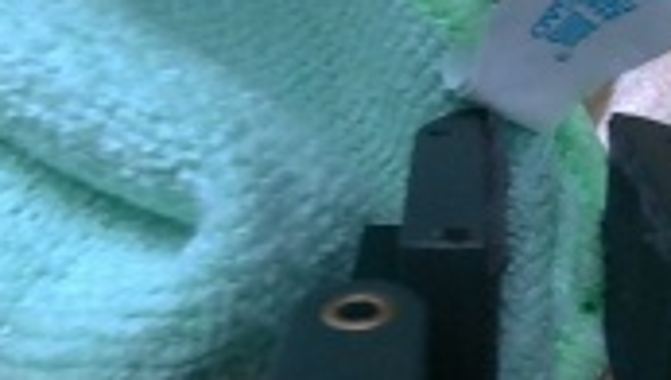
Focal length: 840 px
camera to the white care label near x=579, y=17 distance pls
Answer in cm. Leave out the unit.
8.8
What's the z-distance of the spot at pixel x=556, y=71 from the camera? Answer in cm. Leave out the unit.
9.4
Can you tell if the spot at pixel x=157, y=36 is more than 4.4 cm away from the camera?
Yes.
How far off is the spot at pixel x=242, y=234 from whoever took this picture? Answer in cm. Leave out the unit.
9.5
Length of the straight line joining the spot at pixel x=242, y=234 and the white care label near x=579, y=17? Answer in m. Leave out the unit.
0.044
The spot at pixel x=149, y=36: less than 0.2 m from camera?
Yes.
